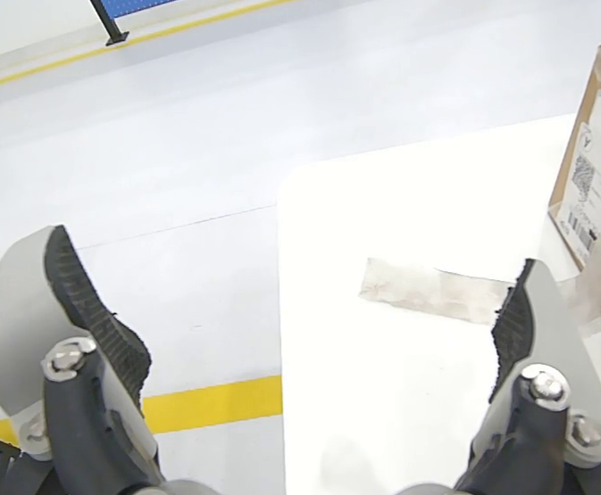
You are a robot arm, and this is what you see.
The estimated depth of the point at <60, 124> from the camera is 209 cm.
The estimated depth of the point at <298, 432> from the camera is 31 cm.
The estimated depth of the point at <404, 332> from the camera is 35 cm.
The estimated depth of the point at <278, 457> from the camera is 92 cm.
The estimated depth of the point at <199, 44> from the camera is 239 cm.
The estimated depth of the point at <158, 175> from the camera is 165 cm.
